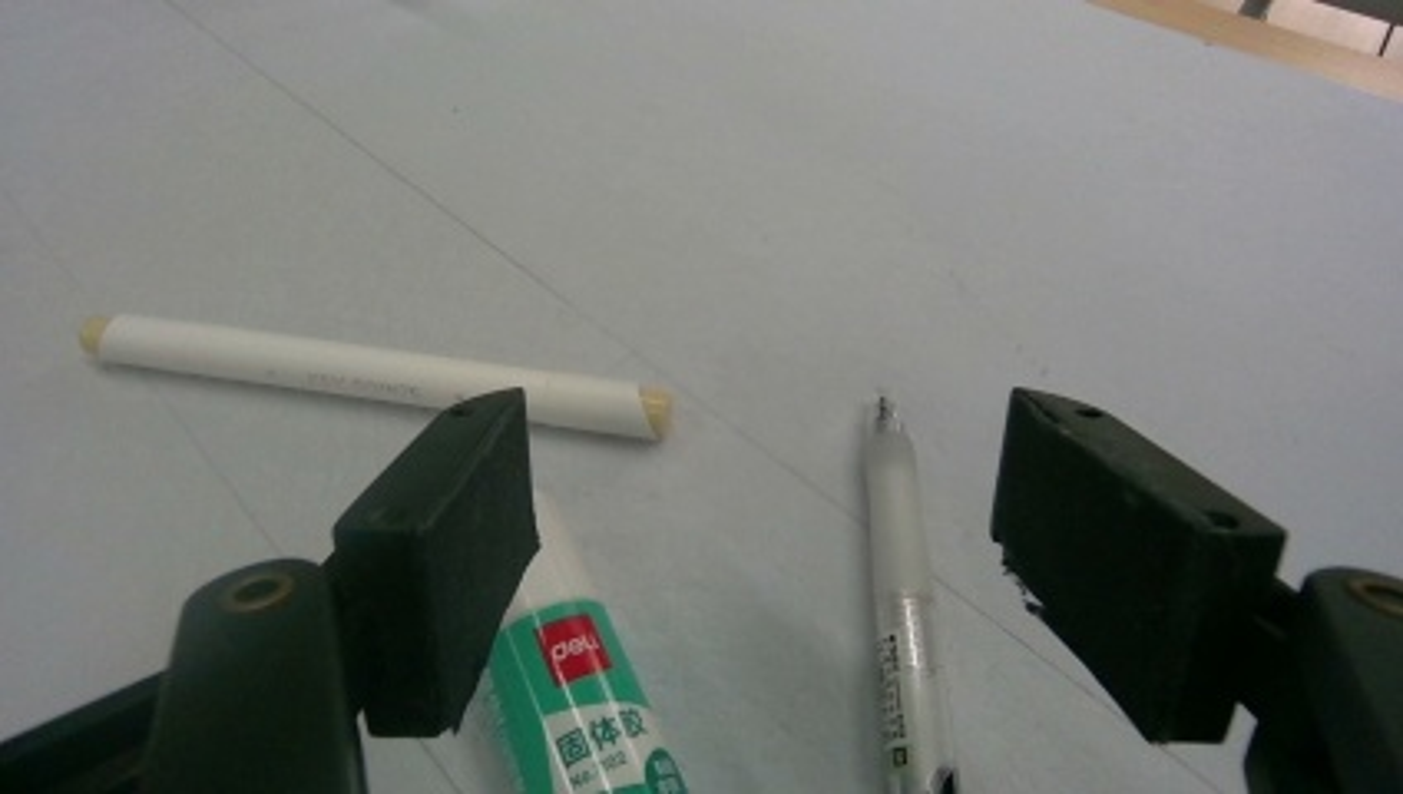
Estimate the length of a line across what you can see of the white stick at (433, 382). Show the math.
True span ≈ 14.8 cm
Opposite edges: (80, 333), (670, 416)
Span in pixels = √((670 − 80)² + (416 − 333)²) = 596 px
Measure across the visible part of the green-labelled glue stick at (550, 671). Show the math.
True span ≈ 2.2 cm
Opposite edges: (489, 699), (616, 642)
Span in pixels = √((616 − 489)² + (699 − 642)²) = 139 px
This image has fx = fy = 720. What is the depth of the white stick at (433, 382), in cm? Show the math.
Distance = focal length × true span / span in pixels = 720 × 14.8 / 596 = 17.9 cm
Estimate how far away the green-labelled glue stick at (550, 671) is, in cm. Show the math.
Distance = focal length × true span / span in pixels = 720 × 2.2 / 139 = 11.4 cm
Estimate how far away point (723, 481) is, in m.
0.166
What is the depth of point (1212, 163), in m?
0.251
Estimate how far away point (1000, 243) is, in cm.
22.1
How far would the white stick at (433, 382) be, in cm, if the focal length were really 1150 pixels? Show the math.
Distance = focal length × true span / span in pixels = 1150 × 14.8 / 596 = 28.6 cm
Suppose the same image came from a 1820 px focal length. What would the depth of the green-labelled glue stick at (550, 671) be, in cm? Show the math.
Distance = focal length × true span / span in pixels = 1820 × 2.2 / 139 = 28.8 cm
